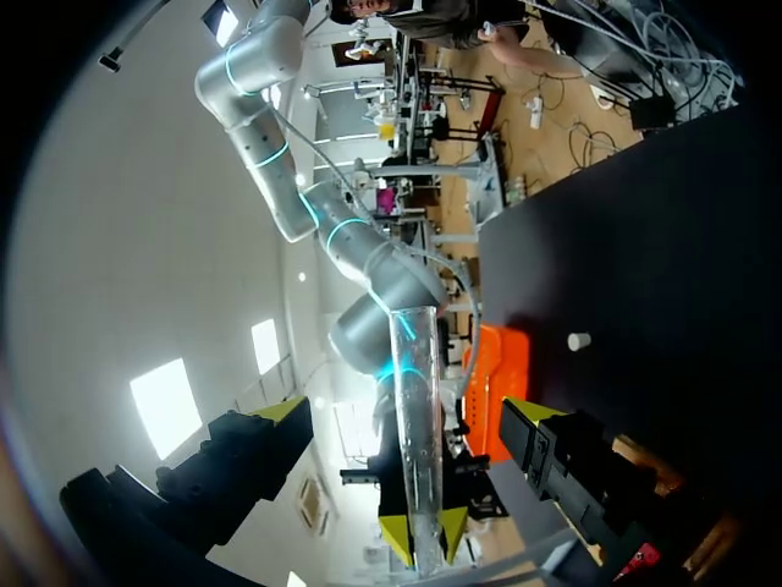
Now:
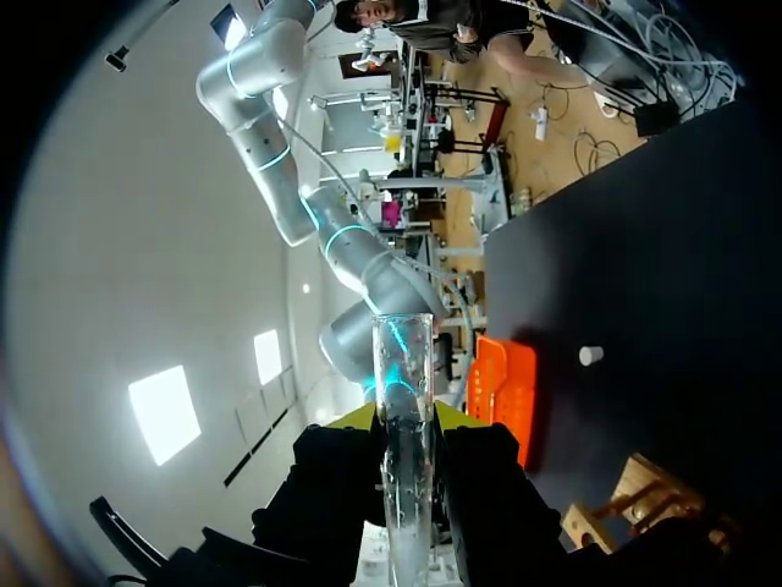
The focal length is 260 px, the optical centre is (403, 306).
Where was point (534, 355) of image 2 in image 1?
[527, 341]
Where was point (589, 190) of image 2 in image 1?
[579, 186]
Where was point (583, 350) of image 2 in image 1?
[571, 336]
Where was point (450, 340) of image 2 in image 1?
[446, 326]
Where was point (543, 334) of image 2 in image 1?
[535, 321]
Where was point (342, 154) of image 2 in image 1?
[336, 142]
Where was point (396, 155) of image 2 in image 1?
[390, 143]
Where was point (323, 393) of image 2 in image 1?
[321, 380]
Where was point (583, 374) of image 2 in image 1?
[575, 360]
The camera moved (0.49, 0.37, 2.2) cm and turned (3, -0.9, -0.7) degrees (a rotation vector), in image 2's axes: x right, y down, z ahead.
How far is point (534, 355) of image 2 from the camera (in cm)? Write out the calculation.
Match in image 1: (527, 341)
Lens distortion: too large to triangulate
Depth ≈ 40.1 cm
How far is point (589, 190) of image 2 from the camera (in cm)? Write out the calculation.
Match in image 1: (579, 186)
Lens distortion: too large to triangulate
Depth ≈ 23.4 cm
